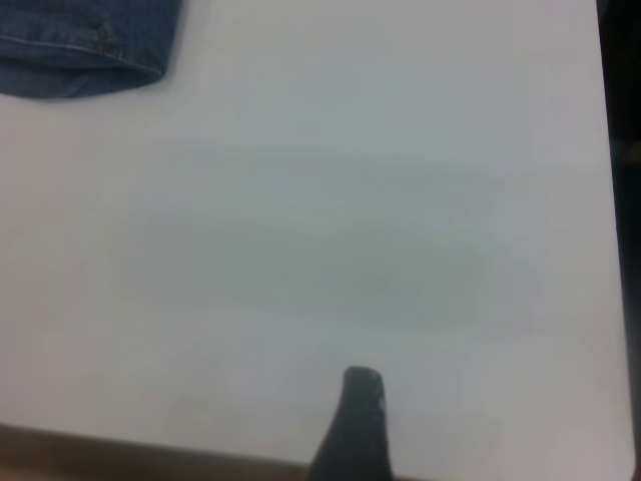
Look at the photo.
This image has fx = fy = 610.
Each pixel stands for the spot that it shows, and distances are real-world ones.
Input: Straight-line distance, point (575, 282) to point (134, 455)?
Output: 322 mm.
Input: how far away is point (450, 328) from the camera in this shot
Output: 424 mm.
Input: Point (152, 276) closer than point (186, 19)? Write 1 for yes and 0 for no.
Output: 1
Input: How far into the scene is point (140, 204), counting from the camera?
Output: 457 mm.
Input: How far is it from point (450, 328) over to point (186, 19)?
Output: 339 mm.
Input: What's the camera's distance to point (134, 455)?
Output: 392 mm.
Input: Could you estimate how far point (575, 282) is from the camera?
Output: 436 mm.
